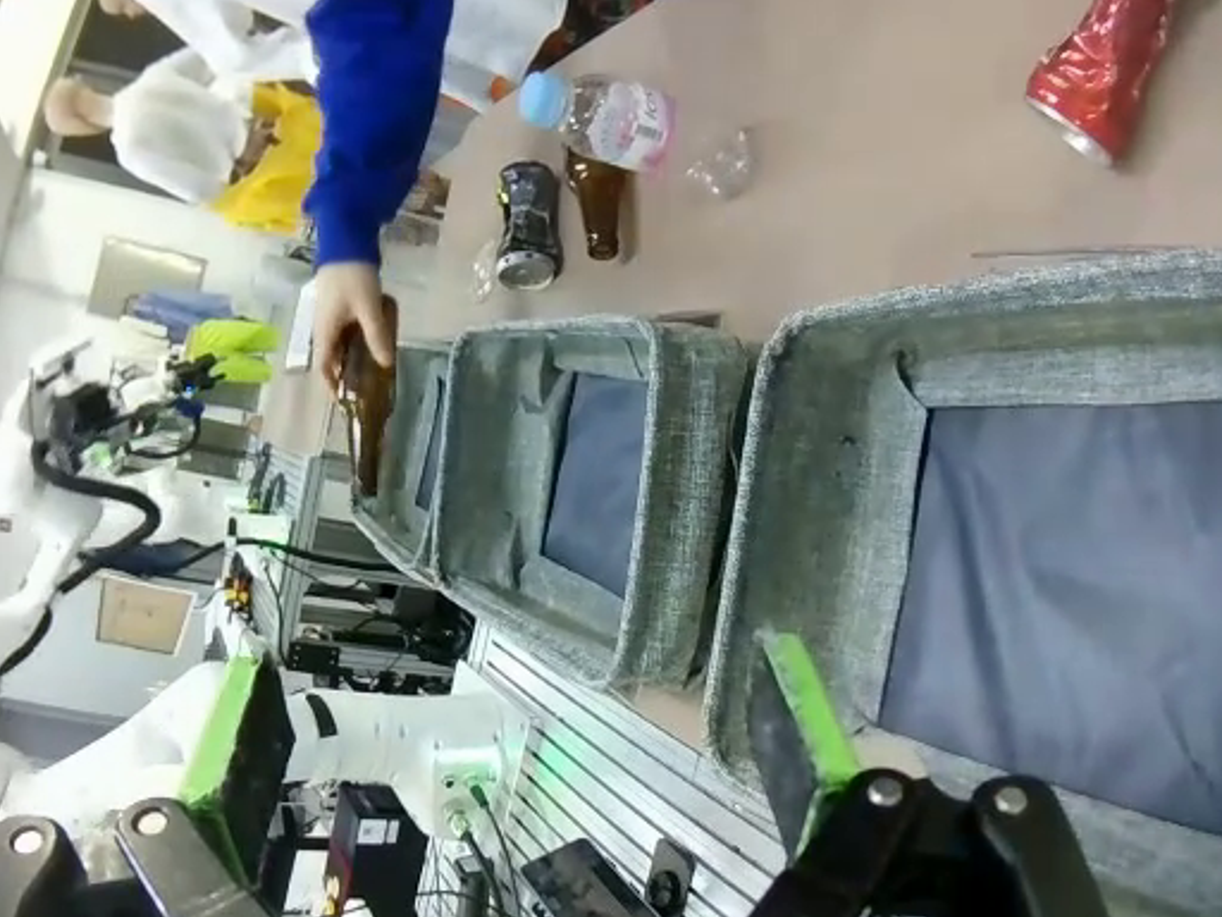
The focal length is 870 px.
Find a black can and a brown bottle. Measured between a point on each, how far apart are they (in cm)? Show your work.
Black can: pixel (531, 261), depth: about 81.4 cm
Brown bottle: pixel (600, 225), depth: about 70.5 cm
Offset across the image: about 5.4 cm
Depth offset = 81.4 - 70.5 = 10.9 cm
Total distance = sqrt(offset across the image^2 + depth offset^2) = sqrt(5.4^2 + 10.9^2) = 12.2 cm
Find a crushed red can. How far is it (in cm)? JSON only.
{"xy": [1089, 82], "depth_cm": 28.0}
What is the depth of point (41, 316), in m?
5.408
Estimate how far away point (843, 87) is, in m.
0.490
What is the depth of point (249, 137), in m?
2.448
